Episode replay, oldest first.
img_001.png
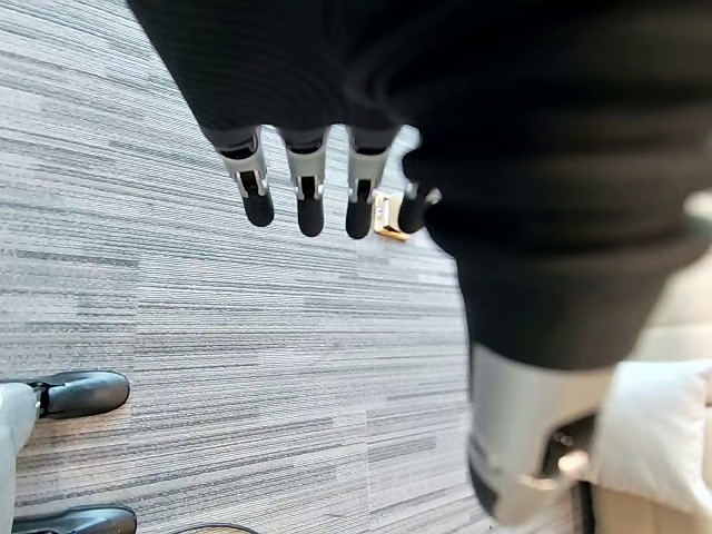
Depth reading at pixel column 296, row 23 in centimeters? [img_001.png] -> Maybe 6.0 centimetres.
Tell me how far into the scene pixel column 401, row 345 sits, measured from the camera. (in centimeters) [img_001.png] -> 86.7 centimetres.
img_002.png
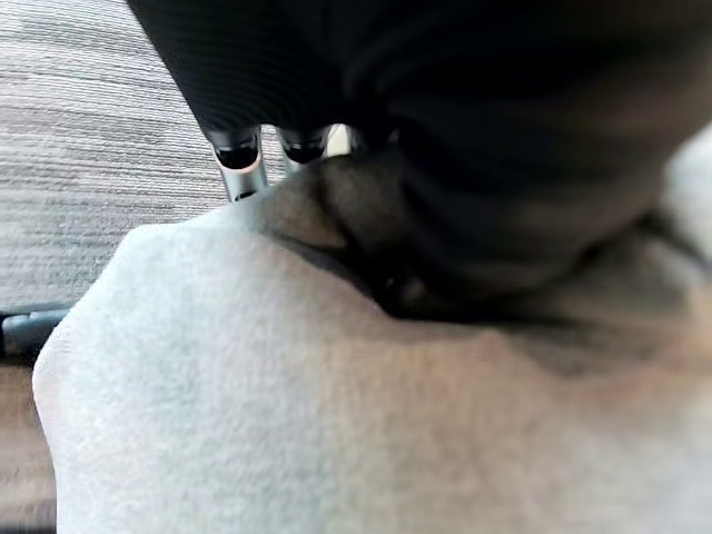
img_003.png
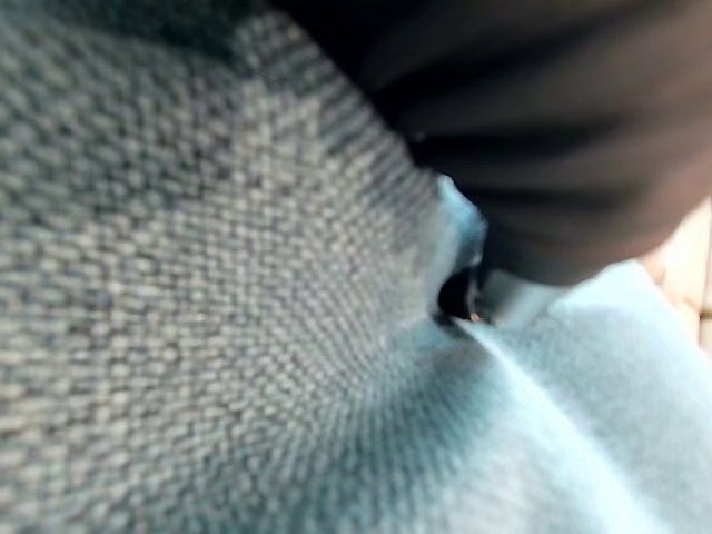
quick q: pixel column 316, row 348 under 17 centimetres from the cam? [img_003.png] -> Yep.
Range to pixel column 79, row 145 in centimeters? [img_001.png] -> 55.8 centimetres or so.
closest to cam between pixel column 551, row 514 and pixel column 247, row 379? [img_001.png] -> Pixel column 247, row 379 is the nearer one.
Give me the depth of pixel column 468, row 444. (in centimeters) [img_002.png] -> Depth: 7.1 centimetres.
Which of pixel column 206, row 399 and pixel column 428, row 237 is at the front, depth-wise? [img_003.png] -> Pixel column 206, row 399 sits closer.
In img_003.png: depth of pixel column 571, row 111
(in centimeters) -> Estimated at 4.7 centimetres.
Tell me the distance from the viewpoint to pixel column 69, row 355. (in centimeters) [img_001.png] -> It's 52.1 centimetres away.
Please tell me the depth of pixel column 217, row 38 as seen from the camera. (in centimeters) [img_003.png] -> About 5.3 centimetres.
